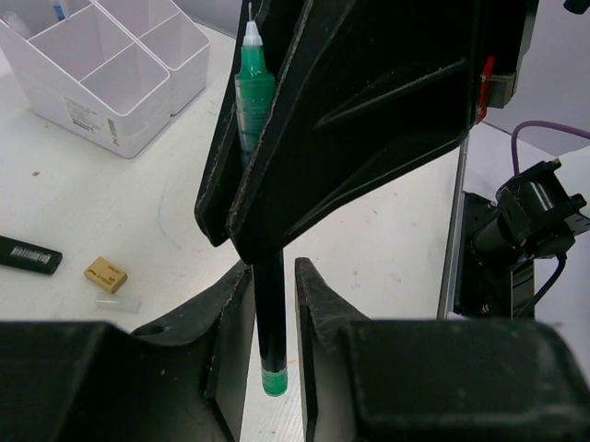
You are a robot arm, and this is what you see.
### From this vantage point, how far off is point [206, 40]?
Approximately 0.484 m.

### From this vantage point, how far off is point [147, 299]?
Approximately 0.355 m.

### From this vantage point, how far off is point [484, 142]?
Approximately 0.622 m.

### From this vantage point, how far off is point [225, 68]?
Approximately 0.572 m.

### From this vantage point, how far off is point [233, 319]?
Approximately 0.105 m.

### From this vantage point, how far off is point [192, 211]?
Approximately 0.421 m.

